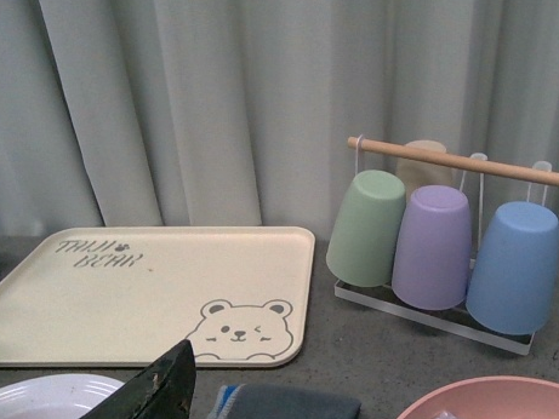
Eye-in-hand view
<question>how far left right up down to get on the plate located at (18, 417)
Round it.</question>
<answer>0.28 m left / 0.26 m down</answer>
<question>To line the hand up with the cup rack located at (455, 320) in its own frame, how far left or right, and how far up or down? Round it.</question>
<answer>0.11 m right / 0.26 m down</answer>
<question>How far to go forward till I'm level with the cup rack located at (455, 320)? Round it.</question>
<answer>0.33 m</answer>
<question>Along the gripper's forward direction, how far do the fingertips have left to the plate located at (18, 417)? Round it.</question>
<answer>0.20 m</answer>
